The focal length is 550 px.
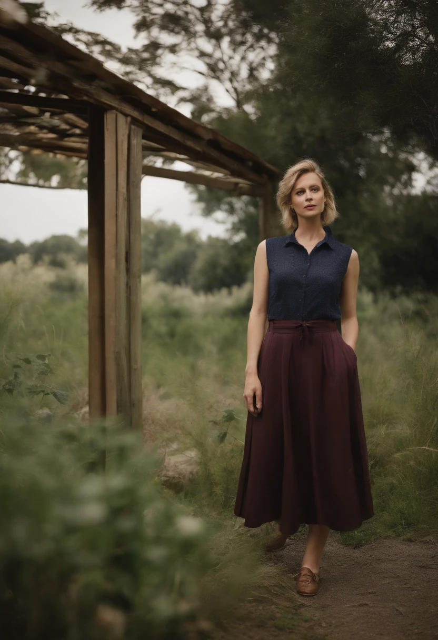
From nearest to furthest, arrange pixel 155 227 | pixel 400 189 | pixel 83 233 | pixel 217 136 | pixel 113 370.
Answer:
pixel 113 370
pixel 217 136
pixel 400 189
pixel 83 233
pixel 155 227

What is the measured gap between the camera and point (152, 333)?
1155 centimetres

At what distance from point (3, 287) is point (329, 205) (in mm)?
5179

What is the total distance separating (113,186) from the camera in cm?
363

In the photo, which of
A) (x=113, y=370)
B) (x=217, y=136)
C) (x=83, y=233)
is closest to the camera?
(x=113, y=370)

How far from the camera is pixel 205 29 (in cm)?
700

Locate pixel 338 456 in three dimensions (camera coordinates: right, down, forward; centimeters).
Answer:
(61, 70, 278)

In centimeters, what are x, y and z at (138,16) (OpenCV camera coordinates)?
(-100, -379, 681)

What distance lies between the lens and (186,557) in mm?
2373

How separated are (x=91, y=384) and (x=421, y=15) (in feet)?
12.0

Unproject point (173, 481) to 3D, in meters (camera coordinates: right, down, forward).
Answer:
(-0.37, 1.32, 4.44)

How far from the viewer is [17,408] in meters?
2.89

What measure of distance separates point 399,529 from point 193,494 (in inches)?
61.5

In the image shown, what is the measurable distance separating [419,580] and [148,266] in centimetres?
1940

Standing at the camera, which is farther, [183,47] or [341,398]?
[183,47]

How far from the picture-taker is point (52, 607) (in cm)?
150

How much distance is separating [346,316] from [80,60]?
2.10m

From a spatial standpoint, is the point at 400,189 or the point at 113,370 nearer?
the point at 113,370

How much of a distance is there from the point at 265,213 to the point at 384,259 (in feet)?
5.91

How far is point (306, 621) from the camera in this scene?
258 cm

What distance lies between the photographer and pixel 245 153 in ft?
17.1

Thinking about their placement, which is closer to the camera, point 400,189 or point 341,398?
point 341,398

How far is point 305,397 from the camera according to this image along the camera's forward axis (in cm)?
284
